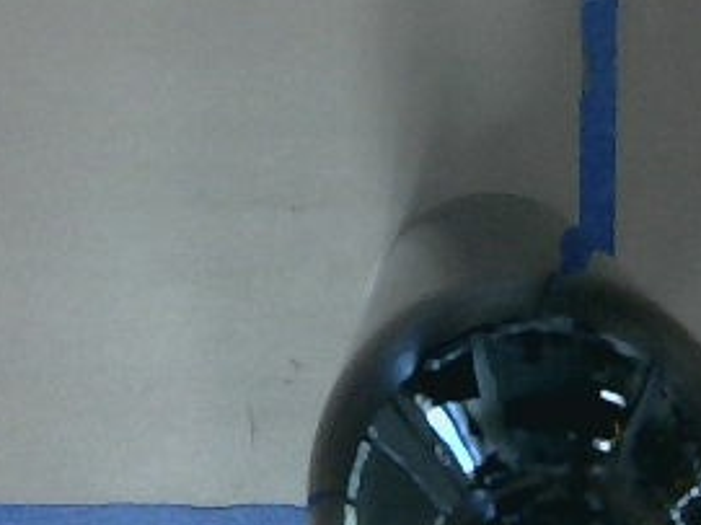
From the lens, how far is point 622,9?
32.2 cm

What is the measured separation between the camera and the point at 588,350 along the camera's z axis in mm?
178

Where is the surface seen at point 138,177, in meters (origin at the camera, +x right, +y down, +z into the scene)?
(-0.059, -0.024, 0.340)

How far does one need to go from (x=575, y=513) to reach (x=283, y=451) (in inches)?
7.96

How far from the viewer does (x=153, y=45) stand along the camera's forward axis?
1.092ft

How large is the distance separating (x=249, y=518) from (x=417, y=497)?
0.188 meters

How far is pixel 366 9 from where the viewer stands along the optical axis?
1.072 ft

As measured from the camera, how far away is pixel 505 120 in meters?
0.329

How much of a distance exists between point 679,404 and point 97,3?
21.4 centimetres

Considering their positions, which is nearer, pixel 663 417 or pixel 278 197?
pixel 663 417

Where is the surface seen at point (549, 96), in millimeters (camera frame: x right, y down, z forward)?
(55, -46, 327)

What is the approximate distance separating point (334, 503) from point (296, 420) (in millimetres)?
163

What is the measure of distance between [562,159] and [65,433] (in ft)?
0.531

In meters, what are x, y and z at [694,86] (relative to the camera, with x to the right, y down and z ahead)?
(0.095, -0.049, 0.324)

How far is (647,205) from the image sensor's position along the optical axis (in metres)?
0.331

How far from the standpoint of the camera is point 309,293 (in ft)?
1.122

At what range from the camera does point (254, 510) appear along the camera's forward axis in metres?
0.354

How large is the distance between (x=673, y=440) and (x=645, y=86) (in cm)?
16.8

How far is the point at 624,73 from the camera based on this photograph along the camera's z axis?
0.325 metres

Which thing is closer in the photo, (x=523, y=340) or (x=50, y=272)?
(x=523, y=340)

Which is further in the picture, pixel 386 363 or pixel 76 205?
pixel 76 205
